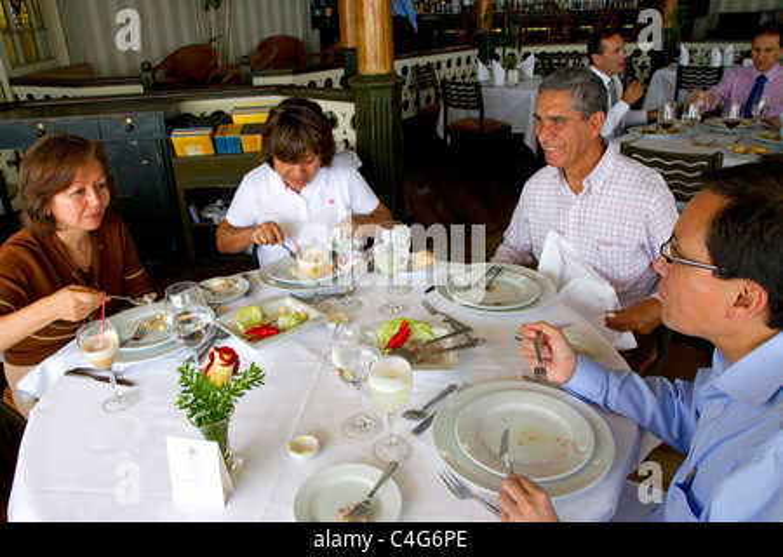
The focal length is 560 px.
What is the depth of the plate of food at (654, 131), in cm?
370.7
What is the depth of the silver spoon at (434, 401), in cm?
125.6
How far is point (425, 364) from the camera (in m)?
1.48
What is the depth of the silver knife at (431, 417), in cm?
119.7
